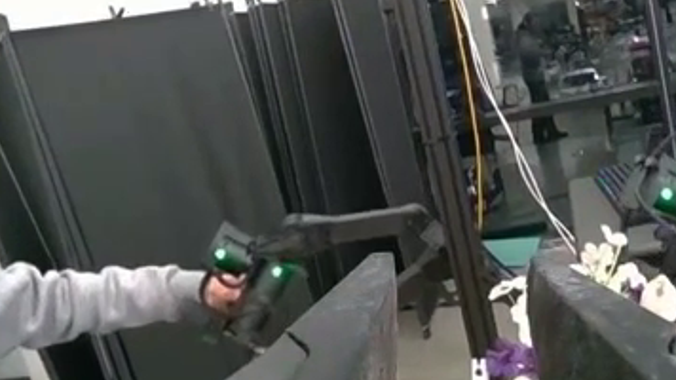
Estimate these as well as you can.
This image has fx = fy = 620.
distance the point at (621, 6) and the point at (118, 59)
(Unit: m) Digits only. 2.51
Checking: how far is the point at (18, 249) from my camera right now? (Unit: m) Digits only. 2.56
Distance of the point at (506, 230) from the lens? (Unit: m) Digits only. 3.53
Does the point at (352, 37) fall at a range of less than 6 m from the camera? Yes or no? yes
what is distance of the point at (314, 181) to the camera
(Unit: m) Digits only. 2.95
Tell me if the point at (118, 59) is farther away than the point at (621, 6). Yes or no? no
How far away from the viewer does the point at (67, 109) sit? (Unit: m) Digits only. 2.23
